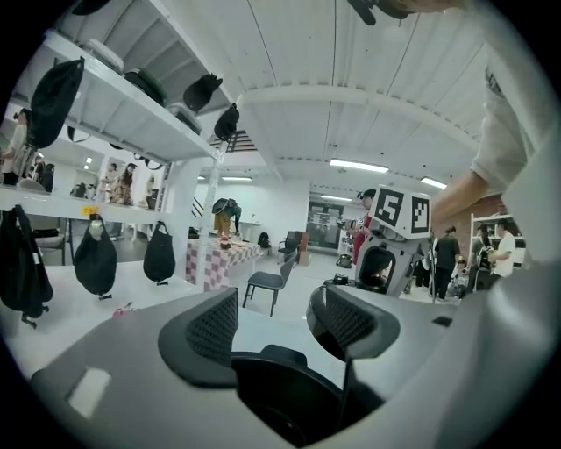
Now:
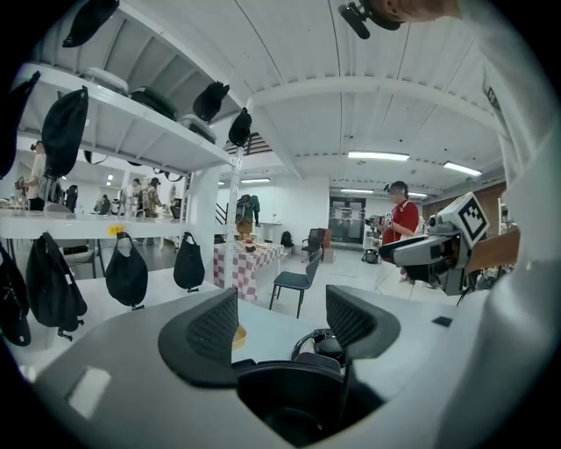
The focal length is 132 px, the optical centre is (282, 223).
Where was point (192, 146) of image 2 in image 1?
[176, 134]
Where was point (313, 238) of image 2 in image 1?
[290, 240]
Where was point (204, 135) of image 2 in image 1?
[190, 125]
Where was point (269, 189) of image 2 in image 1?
[250, 189]
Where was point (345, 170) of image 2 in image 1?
[326, 177]
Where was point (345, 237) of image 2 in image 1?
[322, 241]
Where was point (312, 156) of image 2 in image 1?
[295, 160]
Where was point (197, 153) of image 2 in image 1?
[181, 142]
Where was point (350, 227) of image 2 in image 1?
[326, 232]
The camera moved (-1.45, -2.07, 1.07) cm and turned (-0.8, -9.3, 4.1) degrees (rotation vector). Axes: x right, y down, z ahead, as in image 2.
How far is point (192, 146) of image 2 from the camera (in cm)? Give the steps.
Match in image 1: (176, 134)
Lens distortion: too large to triangulate
Depth: about 51.8 cm
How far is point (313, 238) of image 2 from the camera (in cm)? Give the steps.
Match in image 1: (290, 240)
Lens distortion: small
Without the rotation = (290, 240) rotated by (0.8, 9.3, -4.1) degrees = (313, 237)
Disparity in y = 237 - 238 = -1 px, too small to triangulate
Depth: about 384.6 cm
